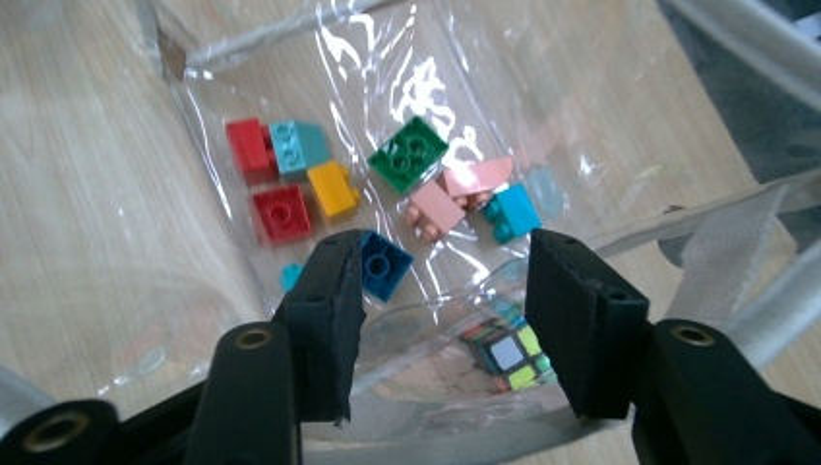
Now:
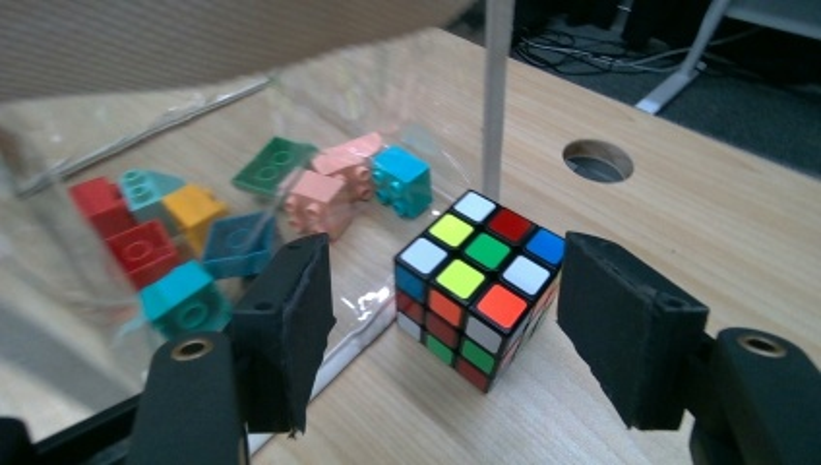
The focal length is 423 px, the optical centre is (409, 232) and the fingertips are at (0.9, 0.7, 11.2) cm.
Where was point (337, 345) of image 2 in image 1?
[415, 345]
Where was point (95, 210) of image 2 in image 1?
[249, 163]
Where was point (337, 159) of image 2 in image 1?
[466, 182]
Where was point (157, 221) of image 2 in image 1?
[299, 188]
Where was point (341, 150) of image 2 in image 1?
[473, 170]
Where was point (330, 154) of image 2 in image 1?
[462, 171]
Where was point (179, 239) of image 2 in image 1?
[317, 223]
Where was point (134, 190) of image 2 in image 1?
[284, 152]
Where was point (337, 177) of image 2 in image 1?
[460, 202]
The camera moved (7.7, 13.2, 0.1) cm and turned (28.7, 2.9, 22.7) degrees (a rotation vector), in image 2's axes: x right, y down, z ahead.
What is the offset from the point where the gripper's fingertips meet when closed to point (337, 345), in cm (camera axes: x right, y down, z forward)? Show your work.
Same point in image 1: (415, 345)
Lens distortion: small
Corrected for the turn = (415, 345) rotated by (-28.7, -2.9, -22.7) degrees = (500, 615)
Disparity in y = 615 - 345 = 270 px
Pixels from centre = 615 - 232 = 383 px
Depth = (focal length * move down - pixels from centre * move ahead) / disparity = (423 * 13.2 - 383 * 0.1) / 270 = (5583.6 - 38.3) / 270 = 5545.3 / 270 = 20.5 cm
Right of the camera = (x - centre x) * depth / focal length = (337 - 409) * 20.5 / 423 = -3.5 cm
Down from the camera = (y - centre y) * depth / focal length = (345 - 232) * 20.5 / 423 = 5.5 cm
Offset = (right, down, depth) - fingertips = (-3.5, 5.5, 20.5) - (0.9, 0.7, 11.2) = (-4.4, 4.8, 9.3) cm
Is that point where the fingertips would close? no
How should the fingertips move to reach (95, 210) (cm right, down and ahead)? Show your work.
Same point in image 1: (249, 163)
Lens distortion: small
Corrected for the turn = (249, 163) rotated by (-28.7, -2.9, -22.7) degrees = (238, 459)
Disparity in y = 459 - 210 = 249 px
Pixels from centre = 459 - 232 = 227 px
Depth = (focal length * move down - pixels from centre * move ahead) / disparity = (423 * 13.2 - 227 * 0.1) / 249 = (5583.6 - 22.7) / 249 = 5560.9 / 249 = 22.3 cm
Right of the camera: about -16.7 cm
Down from the camera: about -1.2 cm
Offset = (right, down, depth) - fingertips = (-16.7, -1.2, 22.3) - (0.9, 0.7, 11.2) = (-17.6, -1.9, 11.1) cm
Is that point where the fingertips would close? no
